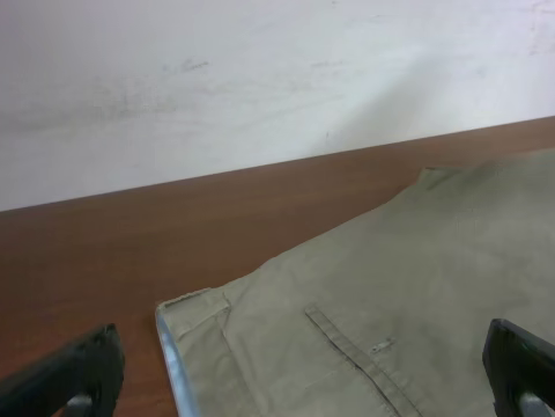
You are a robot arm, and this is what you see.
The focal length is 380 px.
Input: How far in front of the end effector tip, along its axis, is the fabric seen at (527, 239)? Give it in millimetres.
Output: 266 mm
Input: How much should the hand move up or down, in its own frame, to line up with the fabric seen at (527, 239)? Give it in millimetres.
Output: 126 mm down
